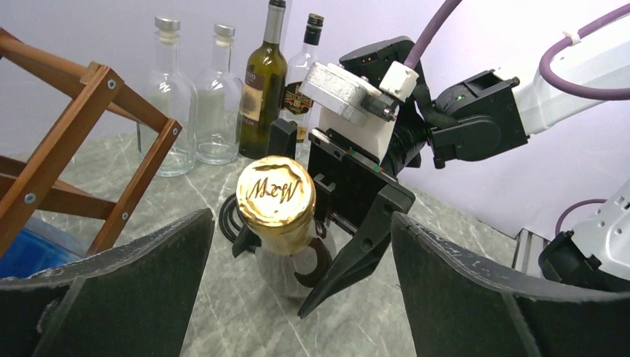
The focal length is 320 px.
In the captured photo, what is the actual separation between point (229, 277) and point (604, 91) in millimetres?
412

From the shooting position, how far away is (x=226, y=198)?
1.731 ft

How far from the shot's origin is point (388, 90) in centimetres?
19.3

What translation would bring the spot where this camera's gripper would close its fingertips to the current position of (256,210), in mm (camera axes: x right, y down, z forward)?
(-13, -7, -42)

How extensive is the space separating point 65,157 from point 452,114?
316 mm

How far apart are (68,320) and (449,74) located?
2.378 ft

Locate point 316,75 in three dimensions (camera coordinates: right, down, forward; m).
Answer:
(0.001, -0.067, 0.206)

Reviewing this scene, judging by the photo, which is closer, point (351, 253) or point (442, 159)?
point (351, 253)

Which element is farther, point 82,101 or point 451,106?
point 451,106

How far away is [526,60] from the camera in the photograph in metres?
0.286

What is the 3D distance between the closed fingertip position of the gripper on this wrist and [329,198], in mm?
130

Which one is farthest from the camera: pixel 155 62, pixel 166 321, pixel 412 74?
pixel 155 62

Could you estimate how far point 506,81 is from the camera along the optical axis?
0.885ft

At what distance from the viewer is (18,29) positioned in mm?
443

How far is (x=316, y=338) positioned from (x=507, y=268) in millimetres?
316

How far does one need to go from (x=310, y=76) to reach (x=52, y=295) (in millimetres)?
179

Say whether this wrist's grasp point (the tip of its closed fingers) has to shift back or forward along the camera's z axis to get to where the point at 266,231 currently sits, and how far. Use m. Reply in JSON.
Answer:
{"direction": "back", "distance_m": 0.041}

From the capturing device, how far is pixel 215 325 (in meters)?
0.344

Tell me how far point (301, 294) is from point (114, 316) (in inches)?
9.96

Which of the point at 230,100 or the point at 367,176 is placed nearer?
the point at 367,176

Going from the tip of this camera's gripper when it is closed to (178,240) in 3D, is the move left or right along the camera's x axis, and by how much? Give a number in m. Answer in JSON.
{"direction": "left", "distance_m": 0.041}

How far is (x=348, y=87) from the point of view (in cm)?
19.6

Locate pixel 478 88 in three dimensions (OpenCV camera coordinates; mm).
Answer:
(149, -83, 288)

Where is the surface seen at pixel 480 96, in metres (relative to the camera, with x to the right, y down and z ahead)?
(0.142, -0.072, 0.272)

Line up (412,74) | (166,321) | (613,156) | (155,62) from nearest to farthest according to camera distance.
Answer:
(166,321) → (412,74) → (155,62) → (613,156)

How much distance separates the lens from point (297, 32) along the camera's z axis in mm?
838

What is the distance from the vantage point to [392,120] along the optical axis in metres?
0.203
